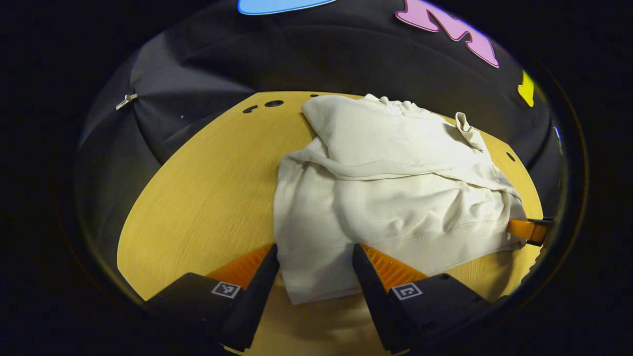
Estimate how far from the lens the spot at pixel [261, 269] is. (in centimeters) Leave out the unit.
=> 9.1
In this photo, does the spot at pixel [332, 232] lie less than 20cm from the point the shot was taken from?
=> Yes
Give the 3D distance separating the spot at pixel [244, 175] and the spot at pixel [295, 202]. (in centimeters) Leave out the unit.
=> 9.4
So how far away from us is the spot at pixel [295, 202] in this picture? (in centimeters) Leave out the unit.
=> 17.3
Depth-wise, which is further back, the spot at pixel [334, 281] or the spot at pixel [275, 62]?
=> spot at pixel [275, 62]
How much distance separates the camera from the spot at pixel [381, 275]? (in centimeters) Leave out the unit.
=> 8.3
